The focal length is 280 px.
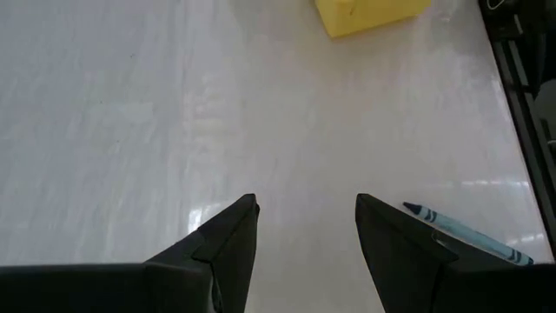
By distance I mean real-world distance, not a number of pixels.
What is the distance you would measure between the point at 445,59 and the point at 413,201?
0.133 metres

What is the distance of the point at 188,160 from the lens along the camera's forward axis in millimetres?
207

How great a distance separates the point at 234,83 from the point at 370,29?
13.2 cm

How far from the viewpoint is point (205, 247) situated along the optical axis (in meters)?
0.066

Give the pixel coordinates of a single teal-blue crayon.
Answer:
[466, 234]

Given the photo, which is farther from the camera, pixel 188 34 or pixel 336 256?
pixel 188 34

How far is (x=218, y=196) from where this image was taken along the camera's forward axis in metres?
0.199

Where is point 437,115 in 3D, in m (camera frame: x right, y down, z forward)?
(0.127, -0.035, 0.227)

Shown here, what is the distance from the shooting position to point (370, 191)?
205mm

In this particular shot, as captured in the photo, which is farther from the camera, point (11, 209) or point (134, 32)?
point (134, 32)

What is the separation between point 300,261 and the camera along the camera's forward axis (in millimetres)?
187

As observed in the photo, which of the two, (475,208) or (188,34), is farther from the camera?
(188,34)

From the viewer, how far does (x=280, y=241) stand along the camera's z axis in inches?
7.53

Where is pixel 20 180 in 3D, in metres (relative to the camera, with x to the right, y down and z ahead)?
(-0.183, 0.015, 0.196)

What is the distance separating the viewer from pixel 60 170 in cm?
19.9

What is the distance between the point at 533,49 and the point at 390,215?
0.242 meters

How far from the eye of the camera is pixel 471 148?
21.9 cm

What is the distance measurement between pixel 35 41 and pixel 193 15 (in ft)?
0.429
